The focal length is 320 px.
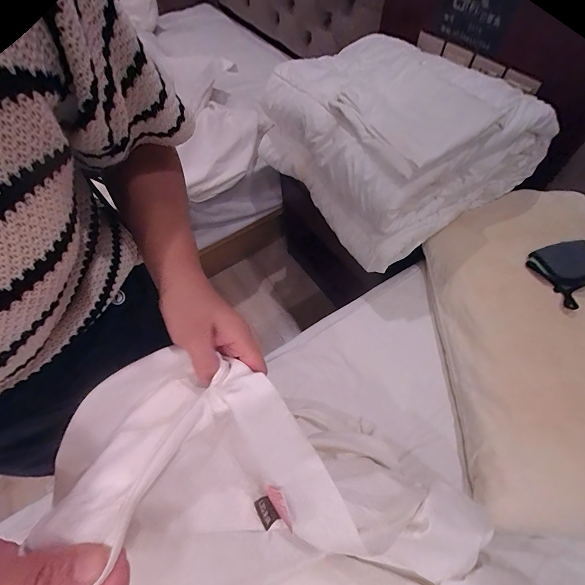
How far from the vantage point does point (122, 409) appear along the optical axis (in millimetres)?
258

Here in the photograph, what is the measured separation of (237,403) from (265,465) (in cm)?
6.6

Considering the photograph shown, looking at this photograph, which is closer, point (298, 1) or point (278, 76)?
point (278, 76)

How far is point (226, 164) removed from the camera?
947mm

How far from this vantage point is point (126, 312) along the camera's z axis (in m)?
0.337

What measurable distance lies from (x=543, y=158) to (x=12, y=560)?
0.949 m

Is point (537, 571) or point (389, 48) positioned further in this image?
point (389, 48)

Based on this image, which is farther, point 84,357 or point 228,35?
point 228,35

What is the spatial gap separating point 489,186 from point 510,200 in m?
0.104

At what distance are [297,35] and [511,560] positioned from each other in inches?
62.07

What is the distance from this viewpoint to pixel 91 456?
242 mm

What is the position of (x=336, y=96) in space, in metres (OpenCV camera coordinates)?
(0.089, -0.400, 0.644)

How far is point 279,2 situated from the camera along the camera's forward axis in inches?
46.19

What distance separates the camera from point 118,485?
187mm

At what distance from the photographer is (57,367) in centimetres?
31.0

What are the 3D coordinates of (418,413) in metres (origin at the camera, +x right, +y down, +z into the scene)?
(0.238, 0.228, 0.592)

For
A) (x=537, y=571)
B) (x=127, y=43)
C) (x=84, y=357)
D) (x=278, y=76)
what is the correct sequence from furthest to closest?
(x=278, y=76), (x=537, y=571), (x=84, y=357), (x=127, y=43)

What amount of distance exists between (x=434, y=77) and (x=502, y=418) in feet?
2.040

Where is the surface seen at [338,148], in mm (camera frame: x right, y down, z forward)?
(95, -295, 645)

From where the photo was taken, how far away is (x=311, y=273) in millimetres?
1324

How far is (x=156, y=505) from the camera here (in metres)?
0.207

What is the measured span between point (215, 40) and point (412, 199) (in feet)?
4.694

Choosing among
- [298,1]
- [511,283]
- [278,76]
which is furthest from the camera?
[298,1]
